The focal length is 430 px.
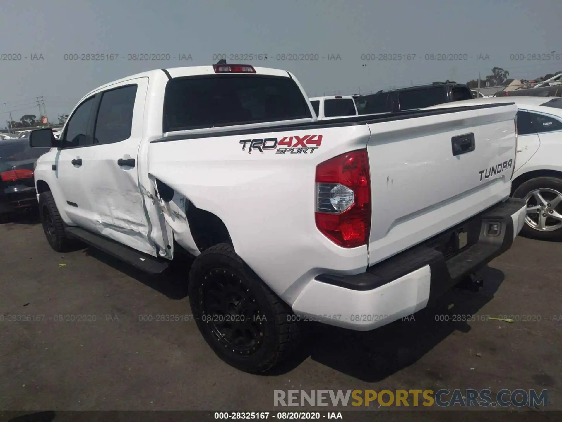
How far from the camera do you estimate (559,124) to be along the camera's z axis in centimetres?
502

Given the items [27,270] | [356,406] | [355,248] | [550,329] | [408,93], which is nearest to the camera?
[355,248]

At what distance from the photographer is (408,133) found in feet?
7.52

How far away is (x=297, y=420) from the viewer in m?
2.52

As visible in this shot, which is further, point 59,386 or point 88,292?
point 88,292

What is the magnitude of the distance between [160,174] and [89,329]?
164 cm

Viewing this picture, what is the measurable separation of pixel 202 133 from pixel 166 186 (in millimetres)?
503

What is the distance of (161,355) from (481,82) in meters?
25.6

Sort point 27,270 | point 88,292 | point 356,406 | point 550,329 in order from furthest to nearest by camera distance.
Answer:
point 27,270 → point 88,292 → point 550,329 → point 356,406

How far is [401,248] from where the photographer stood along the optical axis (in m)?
2.38

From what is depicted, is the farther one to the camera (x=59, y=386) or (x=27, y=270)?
(x=27, y=270)

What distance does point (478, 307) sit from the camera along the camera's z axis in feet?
11.8

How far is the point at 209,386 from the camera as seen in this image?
9.30ft

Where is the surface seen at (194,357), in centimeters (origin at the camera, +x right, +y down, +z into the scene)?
(-64, 108, 318)

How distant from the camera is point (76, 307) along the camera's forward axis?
4191 mm

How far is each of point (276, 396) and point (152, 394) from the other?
2.66ft

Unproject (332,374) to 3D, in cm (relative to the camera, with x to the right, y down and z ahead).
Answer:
(34, 109, 286)

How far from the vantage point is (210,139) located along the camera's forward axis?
8.96ft

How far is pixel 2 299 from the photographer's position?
452cm

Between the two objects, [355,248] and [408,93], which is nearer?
[355,248]

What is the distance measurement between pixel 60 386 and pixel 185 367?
2.79 ft

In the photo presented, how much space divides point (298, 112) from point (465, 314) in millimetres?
2399

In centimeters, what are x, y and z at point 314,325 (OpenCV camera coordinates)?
(23, 80, 303)
